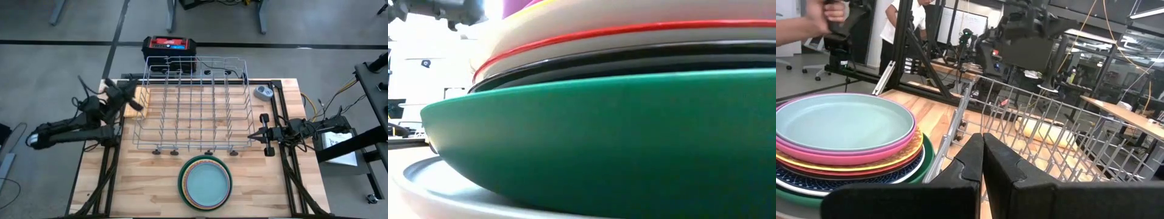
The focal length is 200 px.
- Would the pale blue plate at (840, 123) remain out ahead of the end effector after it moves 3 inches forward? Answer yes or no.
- yes
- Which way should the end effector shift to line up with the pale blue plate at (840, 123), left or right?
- left
